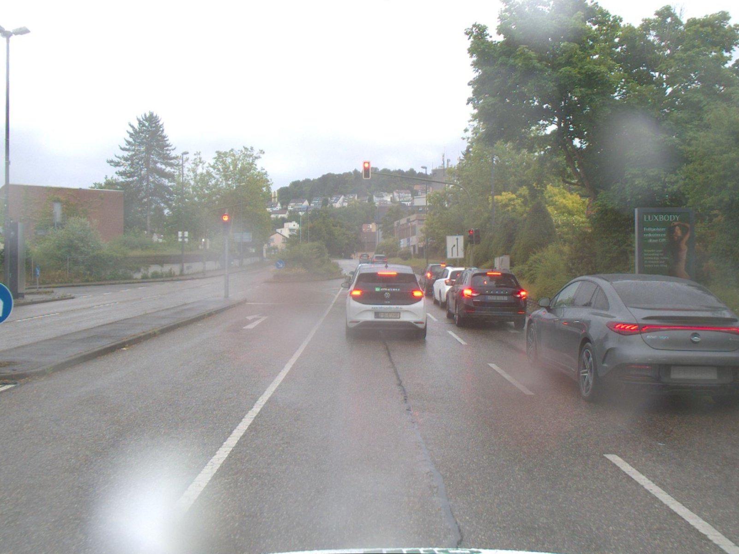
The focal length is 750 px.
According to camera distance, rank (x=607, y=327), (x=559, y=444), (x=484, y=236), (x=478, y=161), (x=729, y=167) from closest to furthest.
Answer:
(x=559, y=444), (x=607, y=327), (x=729, y=167), (x=484, y=236), (x=478, y=161)

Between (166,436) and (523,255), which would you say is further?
(523,255)

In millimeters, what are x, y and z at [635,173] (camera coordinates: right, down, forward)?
(7194, -2677, 20016)

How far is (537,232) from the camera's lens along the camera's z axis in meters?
38.8

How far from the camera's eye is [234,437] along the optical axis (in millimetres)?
6861

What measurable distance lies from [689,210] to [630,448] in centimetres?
1288

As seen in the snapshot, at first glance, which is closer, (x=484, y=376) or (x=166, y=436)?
(x=166, y=436)

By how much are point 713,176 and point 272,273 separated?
39.1m

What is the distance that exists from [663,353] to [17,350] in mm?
8431

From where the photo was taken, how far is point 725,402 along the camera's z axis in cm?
874

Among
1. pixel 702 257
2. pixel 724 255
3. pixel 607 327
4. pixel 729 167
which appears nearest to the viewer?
pixel 607 327

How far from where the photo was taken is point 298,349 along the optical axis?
554 inches

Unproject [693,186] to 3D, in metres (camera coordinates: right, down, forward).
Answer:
(6.50, -1.74, 14.84)

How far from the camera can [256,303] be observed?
28527mm

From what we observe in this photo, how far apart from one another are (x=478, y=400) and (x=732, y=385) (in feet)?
9.12

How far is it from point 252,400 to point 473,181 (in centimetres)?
5986

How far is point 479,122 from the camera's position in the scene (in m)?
23.4

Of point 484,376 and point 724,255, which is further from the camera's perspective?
point 724,255

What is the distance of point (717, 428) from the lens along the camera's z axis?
7.52 metres

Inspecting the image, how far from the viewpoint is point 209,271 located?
7458 centimetres

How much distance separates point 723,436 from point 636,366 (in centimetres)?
118

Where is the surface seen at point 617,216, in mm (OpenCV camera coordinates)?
(7233, -1679, 21618)

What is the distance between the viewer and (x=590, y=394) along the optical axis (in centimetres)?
869
